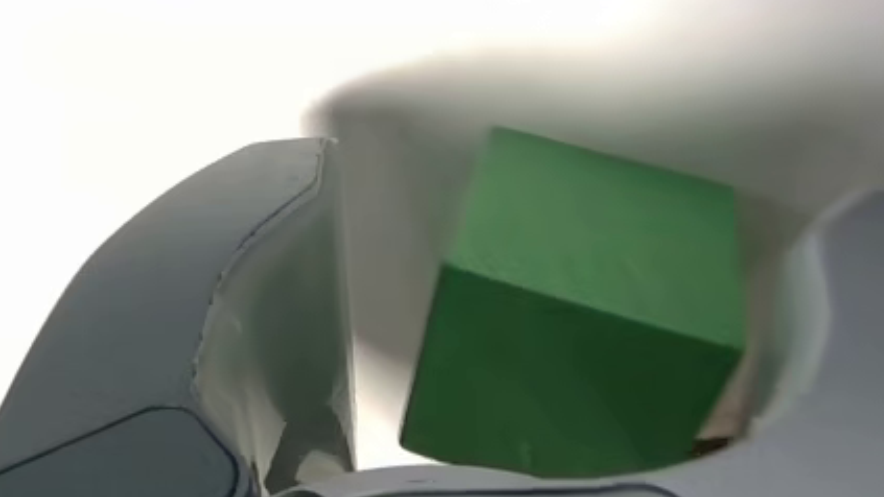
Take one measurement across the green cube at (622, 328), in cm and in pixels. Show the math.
True size ≈ 3.8 cm
Endpoints: (435, 285), (740, 356)
Apparent size = √((740 - 435)² + (356 - 285)²) = 313 px
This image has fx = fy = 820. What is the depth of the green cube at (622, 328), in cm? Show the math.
Depth = focal length × true size / apparent size = 820 × 3.8 / 313 = 10.0 cm
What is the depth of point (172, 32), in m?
0.15
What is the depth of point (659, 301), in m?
0.10
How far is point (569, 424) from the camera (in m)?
0.11
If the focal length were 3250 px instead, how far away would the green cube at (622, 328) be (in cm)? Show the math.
Depth = focal length × true size / apparent size = 3250 × 3.8 / 313 = 39.5 cm
